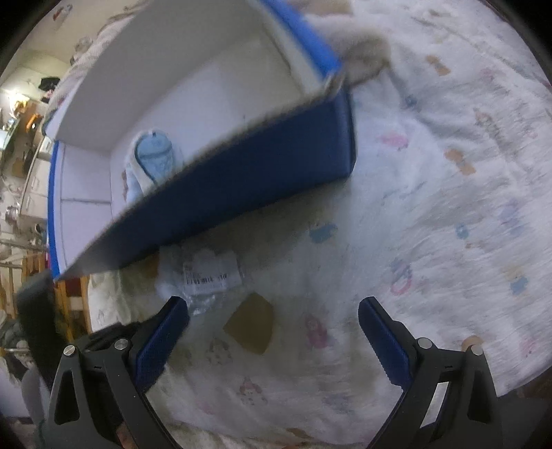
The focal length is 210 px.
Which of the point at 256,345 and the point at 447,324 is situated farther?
the point at 256,345

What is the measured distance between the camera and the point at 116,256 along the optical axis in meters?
0.137

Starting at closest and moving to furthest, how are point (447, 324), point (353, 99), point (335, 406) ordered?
1. point (447, 324)
2. point (335, 406)
3. point (353, 99)

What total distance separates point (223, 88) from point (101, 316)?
1.313 feet

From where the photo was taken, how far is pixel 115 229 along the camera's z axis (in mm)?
74

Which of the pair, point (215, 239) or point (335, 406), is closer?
point (335, 406)

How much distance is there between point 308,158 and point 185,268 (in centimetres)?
16.1

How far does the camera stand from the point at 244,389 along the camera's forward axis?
15.2 cm

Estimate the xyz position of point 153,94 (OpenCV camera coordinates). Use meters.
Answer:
(-0.170, -0.203, 0.208)

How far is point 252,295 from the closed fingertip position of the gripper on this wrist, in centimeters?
4.0

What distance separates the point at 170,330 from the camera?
3.46 inches

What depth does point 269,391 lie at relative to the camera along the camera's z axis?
0.144 meters

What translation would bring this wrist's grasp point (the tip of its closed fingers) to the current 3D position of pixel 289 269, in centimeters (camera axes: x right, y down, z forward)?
(1.0, -1.5, 2.6)

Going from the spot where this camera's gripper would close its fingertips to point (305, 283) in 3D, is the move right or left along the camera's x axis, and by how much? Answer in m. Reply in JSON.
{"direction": "right", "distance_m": 0.021}

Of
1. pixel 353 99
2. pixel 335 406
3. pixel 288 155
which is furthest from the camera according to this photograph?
pixel 353 99

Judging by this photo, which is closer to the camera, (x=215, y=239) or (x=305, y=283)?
(x=305, y=283)

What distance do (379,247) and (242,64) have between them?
0.221 m

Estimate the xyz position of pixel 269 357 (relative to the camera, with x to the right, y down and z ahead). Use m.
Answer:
(-0.004, 0.093, 0.150)

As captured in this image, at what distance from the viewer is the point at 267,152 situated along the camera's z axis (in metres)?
0.061

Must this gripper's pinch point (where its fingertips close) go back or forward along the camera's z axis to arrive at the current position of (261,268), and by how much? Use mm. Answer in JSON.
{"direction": "forward", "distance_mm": 35}

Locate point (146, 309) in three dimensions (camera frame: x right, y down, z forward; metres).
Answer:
(-0.157, 0.085, 0.217)

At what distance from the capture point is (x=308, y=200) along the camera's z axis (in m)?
0.155

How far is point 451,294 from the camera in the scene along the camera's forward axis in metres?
0.105

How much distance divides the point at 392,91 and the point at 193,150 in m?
0.203

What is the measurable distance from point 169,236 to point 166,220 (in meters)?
0.053

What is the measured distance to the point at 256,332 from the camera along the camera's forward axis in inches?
6.20

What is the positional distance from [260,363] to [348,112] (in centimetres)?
17.3
